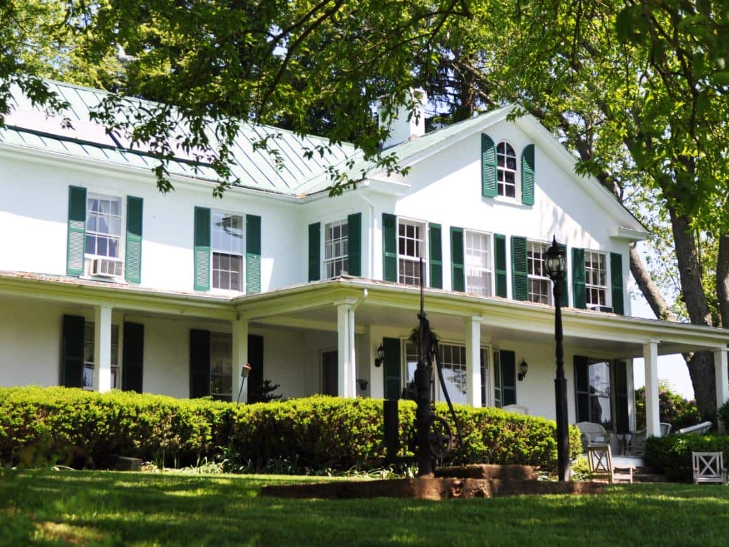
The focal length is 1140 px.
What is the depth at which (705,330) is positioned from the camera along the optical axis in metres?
25.1

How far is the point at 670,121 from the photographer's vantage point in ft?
41.9

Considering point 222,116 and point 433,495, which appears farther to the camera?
point 222,116

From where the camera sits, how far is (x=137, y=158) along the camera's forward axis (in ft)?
70.9

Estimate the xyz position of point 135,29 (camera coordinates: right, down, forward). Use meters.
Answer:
(-2.65, -2.82, 13.08)

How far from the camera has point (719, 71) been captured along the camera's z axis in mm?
6732

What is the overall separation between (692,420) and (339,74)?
670 inches

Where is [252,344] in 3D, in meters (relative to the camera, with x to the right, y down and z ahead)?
(-2.16, 1.37, 22.00)

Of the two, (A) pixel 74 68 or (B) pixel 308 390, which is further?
(A) pixel 74 68

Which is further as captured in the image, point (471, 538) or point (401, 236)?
point (401, 236)

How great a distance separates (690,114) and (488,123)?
1129 centimetres

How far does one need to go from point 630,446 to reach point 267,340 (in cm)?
857

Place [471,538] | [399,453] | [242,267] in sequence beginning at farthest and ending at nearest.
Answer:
[242,267], [399,453], [471,538]

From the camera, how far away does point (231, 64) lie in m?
12.5

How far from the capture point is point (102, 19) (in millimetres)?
12888

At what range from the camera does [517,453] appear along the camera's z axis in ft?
63.9

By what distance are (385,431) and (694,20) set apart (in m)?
6.78

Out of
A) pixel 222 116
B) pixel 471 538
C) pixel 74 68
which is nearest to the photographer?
pixel 471 538

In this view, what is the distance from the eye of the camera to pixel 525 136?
81.5 feet

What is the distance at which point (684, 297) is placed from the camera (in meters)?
29.7

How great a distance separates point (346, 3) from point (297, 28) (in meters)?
3.51

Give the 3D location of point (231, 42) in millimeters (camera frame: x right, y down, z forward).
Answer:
(-1481, -2562, 12606)

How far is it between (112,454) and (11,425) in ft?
5.94
